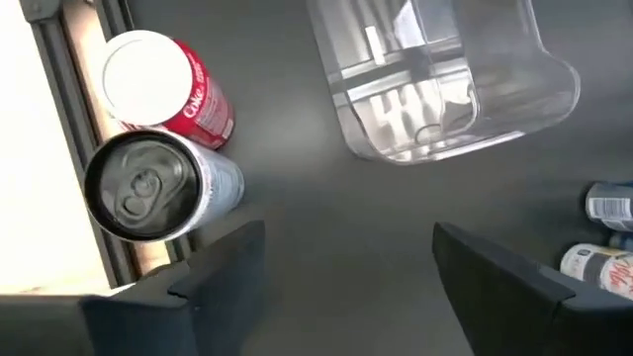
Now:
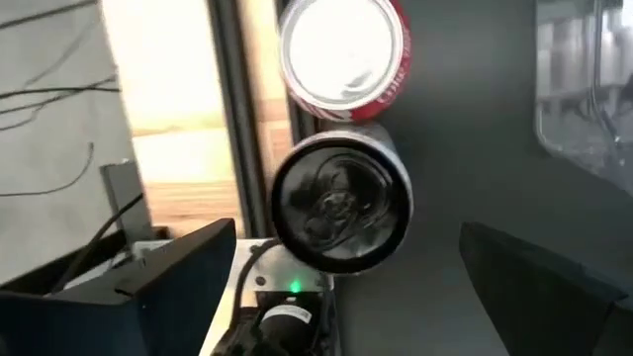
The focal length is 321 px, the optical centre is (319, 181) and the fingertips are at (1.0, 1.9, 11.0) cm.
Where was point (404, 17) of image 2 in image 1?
[195, 57]
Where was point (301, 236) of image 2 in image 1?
[118, 217]
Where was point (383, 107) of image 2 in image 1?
[194, 122]
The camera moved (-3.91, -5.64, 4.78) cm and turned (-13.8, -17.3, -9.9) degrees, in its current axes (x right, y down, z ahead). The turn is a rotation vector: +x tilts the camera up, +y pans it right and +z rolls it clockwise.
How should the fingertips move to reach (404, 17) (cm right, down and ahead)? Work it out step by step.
In image 1: (195, 57)
Lens distortion: small
With the camera's turn undone = (195, 57) rotated by (13.8, 17.3, 9.9) degrees = (319, -45)
Shift in x = 319 - 404 = -85 px
Pixels from centre = 319 - 319 = 0 px
Depth = (focal length × move right - pixels from centre × move ahead) / shift = (321 × (-3.91) - 0 × 4.78) / (-85) = (-1255.11 - 0) / (-85) = -1255.11 / (-85) = 14.8 cm
Right of the camera = (x - centre x) × depth / focal length = (404 - 319) × 14.8 / 321 = 3.9 cm
Down from the camera = (y - centre y) × depth / focal length = (17 - 181) × 14.8 / 321 = -7.6 cm
Offset = (right, down, depth) - fingertips = (3.9, -7.6, 14.8) - (1.0, 1.9, 11.0) = (2.9, -9.5, 3.8) cm
Between the fingers? no
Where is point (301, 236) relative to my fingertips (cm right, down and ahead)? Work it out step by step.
In image 1: (118, 217)
Lens distortion: small
With the camera's turn undone = (118, 217) rotated by (13.8, 17.3, 9.9) degrees = (236, 116)
Shift in y = 116 - 236 = -120 px
Pixels from centre = 116 - 181 = -65 px
Depth = (focal length × move down - pixels from centre × move ahead) / shift = (321 × (-5.64) - (-65) × 4.78) / (-120) = (-1810.44 - (-310.7)) / (-120) = -1499.74 / (-120) = 12.5 cm
Right of the camera = (x - centre x) × depth / focal length = (301 - 319) × 12.5 / 321 = -0.7 cm
Down from the camera = (y - centre y) × depth / focal length = (236 - 181) × 12.5 / 321 = 2.1 cm
Offset = (right, down, depth) - fingertips = (-0.7, 2.1, 12.5) - (1.0, 1.9, 11.0) = (-1.7, 0.2, 1.5) cm
Between the fingers? maybe
